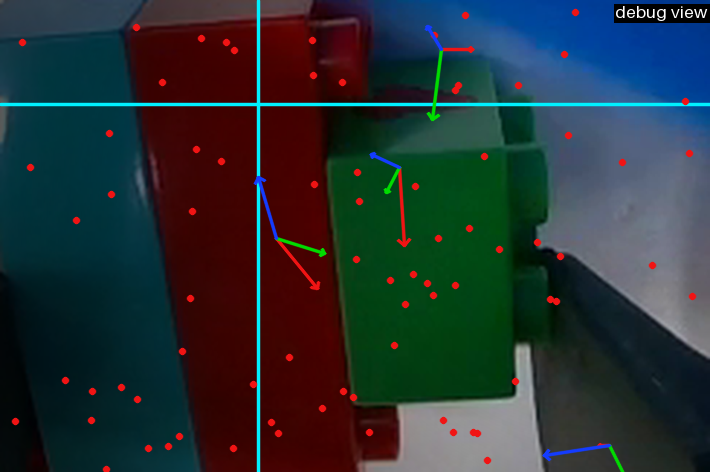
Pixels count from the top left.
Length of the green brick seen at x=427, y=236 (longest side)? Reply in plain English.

Around 3.9 cm, longest side.

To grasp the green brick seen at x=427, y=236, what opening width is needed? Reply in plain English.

2.2 cm

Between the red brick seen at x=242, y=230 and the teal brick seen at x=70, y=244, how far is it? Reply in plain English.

approx 1.9 cm

